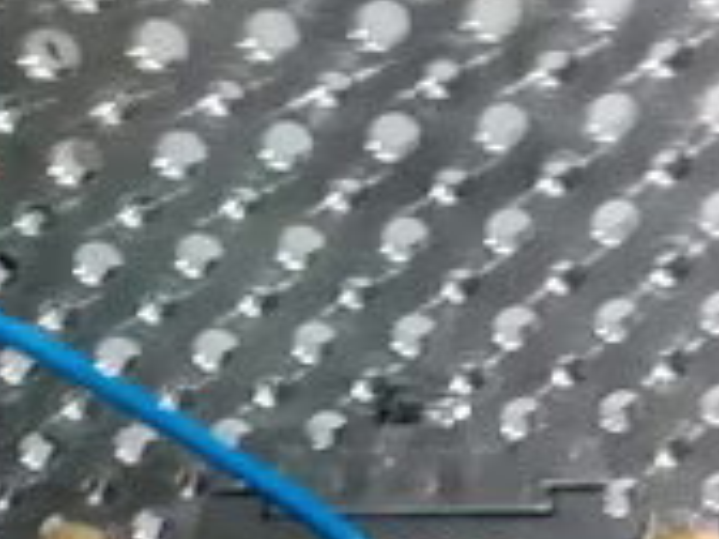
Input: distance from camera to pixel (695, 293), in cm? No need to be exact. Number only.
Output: 24
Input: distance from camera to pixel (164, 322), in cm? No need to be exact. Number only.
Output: 25
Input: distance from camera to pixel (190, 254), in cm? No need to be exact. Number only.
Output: 25
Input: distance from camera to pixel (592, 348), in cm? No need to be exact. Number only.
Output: 25
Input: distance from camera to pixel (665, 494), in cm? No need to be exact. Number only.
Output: 26
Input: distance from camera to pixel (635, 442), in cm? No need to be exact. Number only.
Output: 26
